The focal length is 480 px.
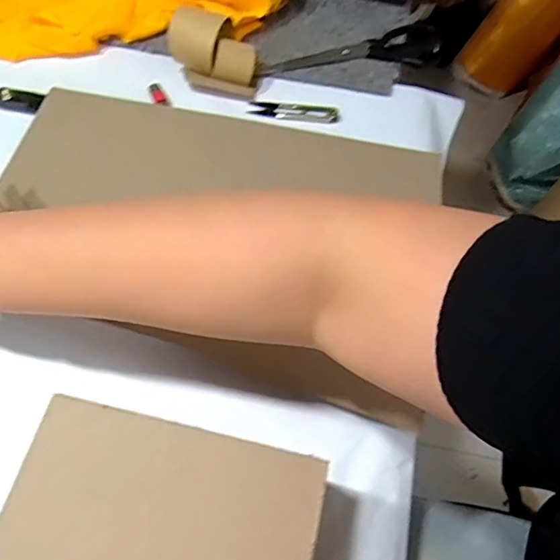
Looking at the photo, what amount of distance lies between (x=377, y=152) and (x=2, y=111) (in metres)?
0.414

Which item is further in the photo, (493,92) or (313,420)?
(493,92)

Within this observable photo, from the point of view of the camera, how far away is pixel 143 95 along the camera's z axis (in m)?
0.545

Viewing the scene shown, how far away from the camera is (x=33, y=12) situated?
584 millimetres

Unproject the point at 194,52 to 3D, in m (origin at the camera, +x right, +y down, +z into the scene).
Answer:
(-0.093, -0.249, 0.523)

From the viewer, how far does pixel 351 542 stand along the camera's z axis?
0.353 meters

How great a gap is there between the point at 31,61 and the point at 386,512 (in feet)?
1.999

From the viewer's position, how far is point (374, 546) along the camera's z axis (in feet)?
1.171

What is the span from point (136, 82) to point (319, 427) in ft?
1.417

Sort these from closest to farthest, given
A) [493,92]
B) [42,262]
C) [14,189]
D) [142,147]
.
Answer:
[42,262]
[14,189]
[142,147]
[493,92]

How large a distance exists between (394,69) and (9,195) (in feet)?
1.476

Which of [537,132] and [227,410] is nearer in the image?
[227,410]

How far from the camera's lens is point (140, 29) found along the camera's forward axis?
0.578 metres

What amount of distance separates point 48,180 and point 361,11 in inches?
17.50

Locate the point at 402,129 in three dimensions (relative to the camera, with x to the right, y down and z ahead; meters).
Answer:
(0.145, -0.178, 0.565)

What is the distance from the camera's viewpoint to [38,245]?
0.955 ft

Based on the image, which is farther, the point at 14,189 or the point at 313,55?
the point at 313,55

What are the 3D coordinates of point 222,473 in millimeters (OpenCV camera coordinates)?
(-33, 111, 276)

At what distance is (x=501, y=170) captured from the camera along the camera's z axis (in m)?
1.303

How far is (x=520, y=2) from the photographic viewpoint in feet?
4.100

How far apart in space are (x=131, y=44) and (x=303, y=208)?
0.449 metres

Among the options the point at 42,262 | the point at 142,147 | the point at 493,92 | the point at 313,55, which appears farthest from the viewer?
the point at 493,92

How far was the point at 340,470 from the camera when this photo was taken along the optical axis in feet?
1.242
